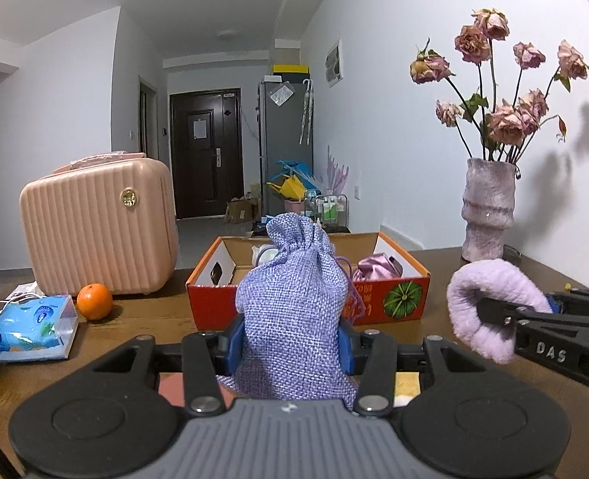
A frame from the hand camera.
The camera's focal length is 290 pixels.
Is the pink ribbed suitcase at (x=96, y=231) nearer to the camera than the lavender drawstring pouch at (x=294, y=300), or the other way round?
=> The lavender drawstring pouch
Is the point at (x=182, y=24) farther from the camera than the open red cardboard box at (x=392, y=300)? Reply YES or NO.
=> YES
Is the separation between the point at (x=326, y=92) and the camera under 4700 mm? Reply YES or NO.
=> YES
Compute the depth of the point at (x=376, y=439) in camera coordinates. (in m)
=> Roughly 0.046 m
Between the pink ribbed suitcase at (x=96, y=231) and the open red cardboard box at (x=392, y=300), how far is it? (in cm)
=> Roughly 47.2 cm
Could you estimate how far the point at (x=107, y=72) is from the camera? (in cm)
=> Roughly 192.6 cm
